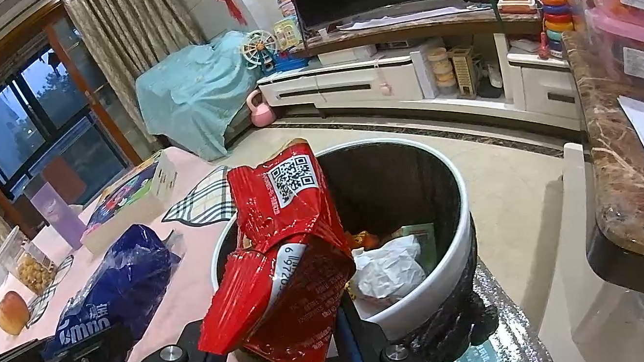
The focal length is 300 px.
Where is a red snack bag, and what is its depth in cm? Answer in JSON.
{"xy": [275, 303], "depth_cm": 8.0}
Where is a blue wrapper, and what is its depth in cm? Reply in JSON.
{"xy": [126, 290], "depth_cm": 15.3}
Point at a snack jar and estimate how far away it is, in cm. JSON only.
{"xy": [37, 263], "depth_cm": 49.9}
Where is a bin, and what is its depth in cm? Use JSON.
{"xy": [385, 185], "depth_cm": 27.5}
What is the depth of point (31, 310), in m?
0.469
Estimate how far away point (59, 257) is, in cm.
61.1
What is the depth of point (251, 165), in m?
1.659
